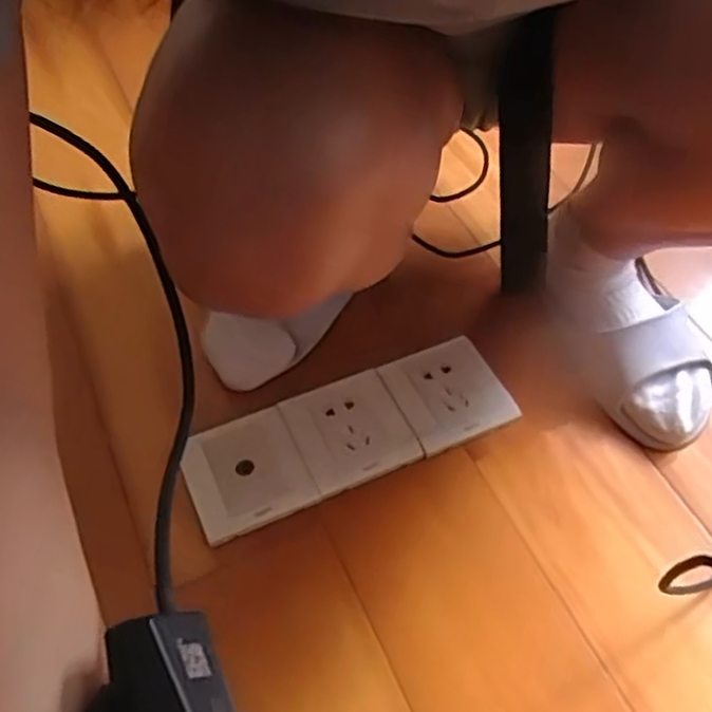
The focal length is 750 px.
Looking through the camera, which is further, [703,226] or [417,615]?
[417,615]

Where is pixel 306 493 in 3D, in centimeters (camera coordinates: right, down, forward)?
(-3.6, 10.1, 55.0)

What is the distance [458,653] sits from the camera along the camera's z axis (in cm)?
49.5

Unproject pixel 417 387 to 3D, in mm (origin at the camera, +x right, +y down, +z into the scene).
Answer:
(50, 25, 611)

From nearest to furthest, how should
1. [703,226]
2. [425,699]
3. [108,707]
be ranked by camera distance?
[108,707]
[703,226]
[425,699]

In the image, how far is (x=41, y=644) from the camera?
22.1 cm

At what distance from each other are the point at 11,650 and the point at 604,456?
46.3 cm

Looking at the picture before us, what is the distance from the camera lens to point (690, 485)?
0.567 metres

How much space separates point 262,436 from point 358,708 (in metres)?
0.206

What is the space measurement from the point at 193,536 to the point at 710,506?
1.246 ft

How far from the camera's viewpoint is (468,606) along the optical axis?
1.686ft

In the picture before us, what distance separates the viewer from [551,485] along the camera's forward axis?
0.564m

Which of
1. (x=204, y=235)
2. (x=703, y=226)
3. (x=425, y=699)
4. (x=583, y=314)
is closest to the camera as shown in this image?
(x=204, y=235)

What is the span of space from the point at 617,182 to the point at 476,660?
1.054 feet

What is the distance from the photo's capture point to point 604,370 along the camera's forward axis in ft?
1.978

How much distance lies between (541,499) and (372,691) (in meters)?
0.185

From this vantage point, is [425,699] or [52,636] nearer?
[52,636]

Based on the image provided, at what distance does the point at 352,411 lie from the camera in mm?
594

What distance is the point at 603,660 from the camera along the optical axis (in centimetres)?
49.3

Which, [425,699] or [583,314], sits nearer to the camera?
[425,699]

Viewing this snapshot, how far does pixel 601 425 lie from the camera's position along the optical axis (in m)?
0.586

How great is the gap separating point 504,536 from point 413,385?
14.1 centimetres

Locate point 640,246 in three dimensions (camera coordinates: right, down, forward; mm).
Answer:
(201, -77, 528)
